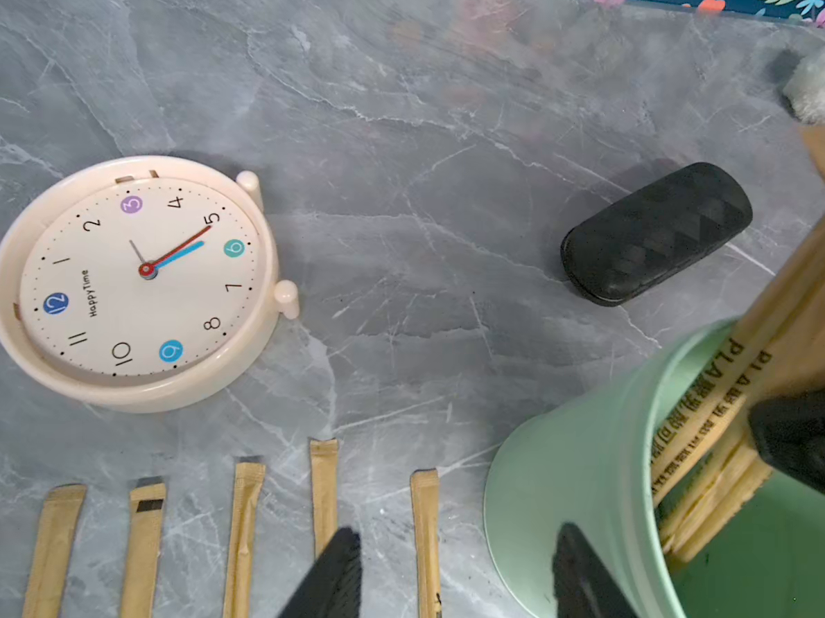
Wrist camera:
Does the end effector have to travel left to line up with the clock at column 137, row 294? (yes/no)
yes
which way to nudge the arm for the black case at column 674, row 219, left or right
right
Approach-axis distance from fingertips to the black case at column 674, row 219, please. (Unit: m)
0.237m
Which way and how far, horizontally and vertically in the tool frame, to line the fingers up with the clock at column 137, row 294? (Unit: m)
left: 0.162m; down: 0.021m
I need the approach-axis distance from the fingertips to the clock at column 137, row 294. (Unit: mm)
142mm
